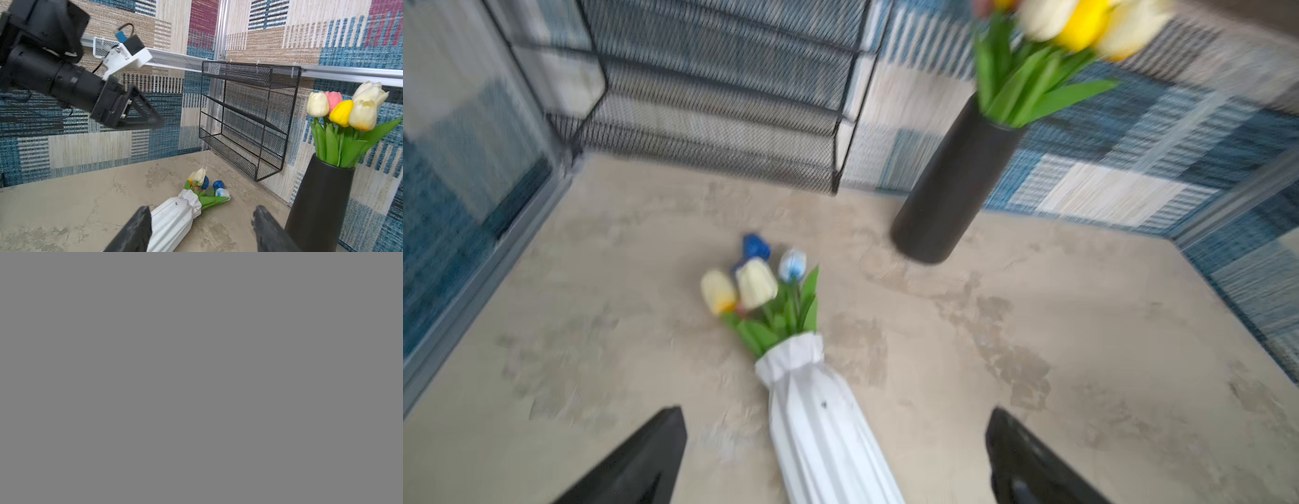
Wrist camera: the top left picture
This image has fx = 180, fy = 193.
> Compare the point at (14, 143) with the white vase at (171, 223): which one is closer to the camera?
the white vase at (171, 223)
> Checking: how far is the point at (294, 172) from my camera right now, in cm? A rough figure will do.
56 centimetres
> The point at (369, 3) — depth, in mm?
376 millimetres
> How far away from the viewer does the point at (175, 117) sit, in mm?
792 millimetres
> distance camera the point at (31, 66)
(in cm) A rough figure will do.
22 centimetres
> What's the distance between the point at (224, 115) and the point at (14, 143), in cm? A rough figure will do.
72 centimetres
